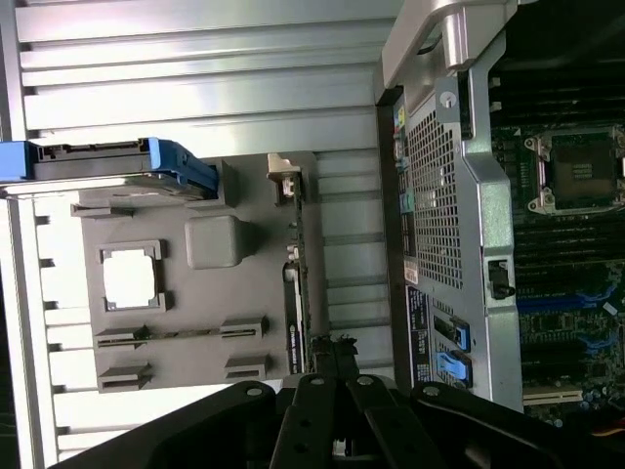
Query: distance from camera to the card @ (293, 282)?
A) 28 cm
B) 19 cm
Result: A
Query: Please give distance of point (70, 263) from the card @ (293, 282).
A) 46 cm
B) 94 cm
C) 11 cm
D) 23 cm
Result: D
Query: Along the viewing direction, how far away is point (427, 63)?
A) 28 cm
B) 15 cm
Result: A
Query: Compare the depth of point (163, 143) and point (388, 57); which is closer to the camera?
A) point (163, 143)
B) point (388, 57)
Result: A
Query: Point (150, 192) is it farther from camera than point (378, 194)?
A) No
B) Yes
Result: A
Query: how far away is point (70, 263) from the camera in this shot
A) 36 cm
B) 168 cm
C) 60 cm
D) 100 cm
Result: A
